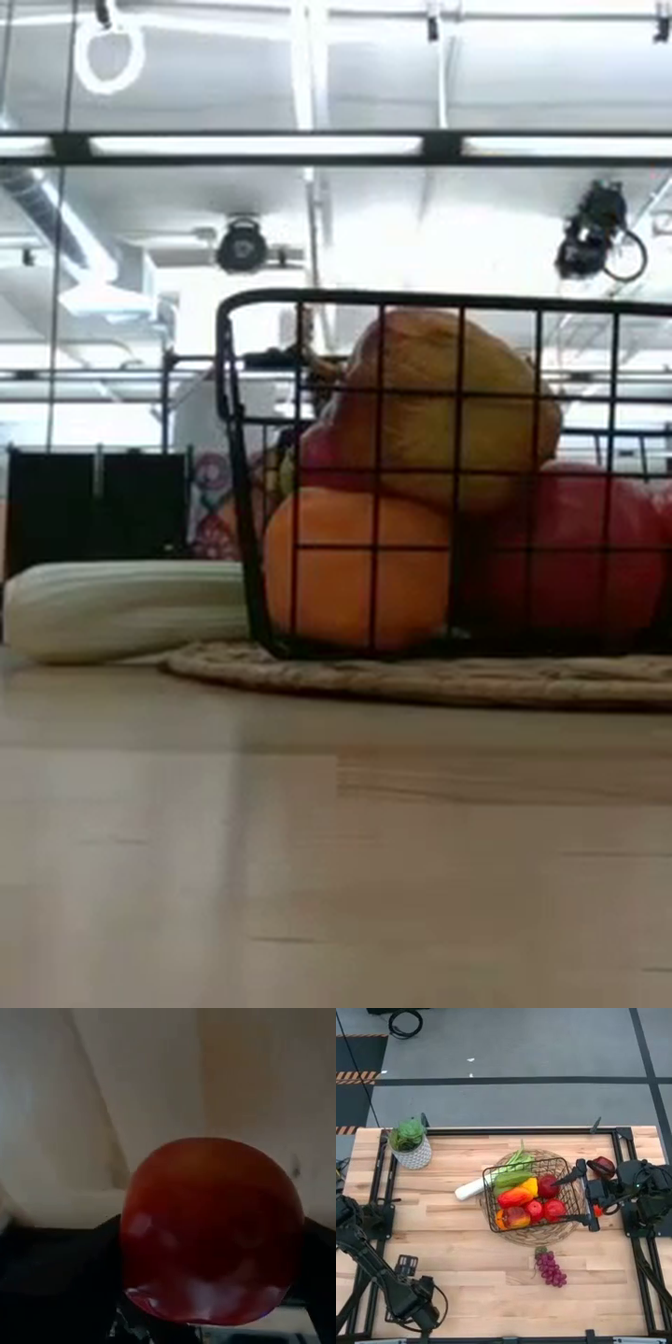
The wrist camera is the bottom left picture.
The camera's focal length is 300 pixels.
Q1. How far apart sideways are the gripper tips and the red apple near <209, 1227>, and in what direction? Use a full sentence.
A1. The off-center distance of the red apple near <209, 1227> from the gripper centerline is 0.004 m to the left.

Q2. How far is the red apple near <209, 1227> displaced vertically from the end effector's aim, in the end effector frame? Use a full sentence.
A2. According to the wrist camera, the red apple near <209, 1227> sits relative to the claw's center line at 0.018 m up.

